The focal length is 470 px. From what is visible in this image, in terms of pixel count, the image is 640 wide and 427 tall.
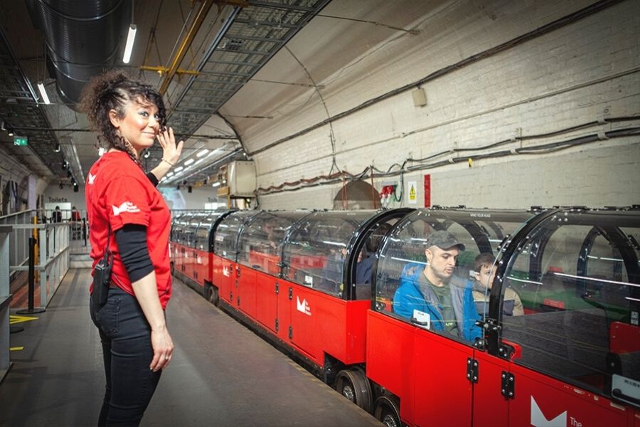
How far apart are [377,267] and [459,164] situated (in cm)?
328

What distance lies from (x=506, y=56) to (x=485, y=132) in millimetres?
957

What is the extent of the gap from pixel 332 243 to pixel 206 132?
37.7 ft

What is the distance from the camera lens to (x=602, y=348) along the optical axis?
251 centimetres

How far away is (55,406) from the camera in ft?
12.2

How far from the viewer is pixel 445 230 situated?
3.55m

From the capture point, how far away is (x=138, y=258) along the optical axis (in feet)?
5.37

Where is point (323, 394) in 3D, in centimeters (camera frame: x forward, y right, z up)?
(403, 3, -154)

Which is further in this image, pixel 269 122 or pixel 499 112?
pixel 269 122

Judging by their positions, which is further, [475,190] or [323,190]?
[323,190]

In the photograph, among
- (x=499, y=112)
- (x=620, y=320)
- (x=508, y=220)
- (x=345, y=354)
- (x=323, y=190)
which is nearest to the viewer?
(x=620, y=320)

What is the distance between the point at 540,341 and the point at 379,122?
20.1 feet

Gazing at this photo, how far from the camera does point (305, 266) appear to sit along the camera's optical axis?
515 centimetres

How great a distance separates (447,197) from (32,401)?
17.5 ft

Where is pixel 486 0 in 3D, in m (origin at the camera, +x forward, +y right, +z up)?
(5.46, 1.91, 2.45)

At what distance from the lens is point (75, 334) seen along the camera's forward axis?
20.0 feet

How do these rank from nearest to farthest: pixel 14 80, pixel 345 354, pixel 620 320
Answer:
pixel 620 320
pixel 345 354
pixel 14 80

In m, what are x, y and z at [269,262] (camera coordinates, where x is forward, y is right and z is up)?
(6.07, -0.64, -0.62)

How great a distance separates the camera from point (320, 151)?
10.6m

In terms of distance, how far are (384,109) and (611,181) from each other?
4.19 metres

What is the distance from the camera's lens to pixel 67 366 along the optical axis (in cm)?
475

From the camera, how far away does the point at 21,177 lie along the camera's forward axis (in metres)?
22.2
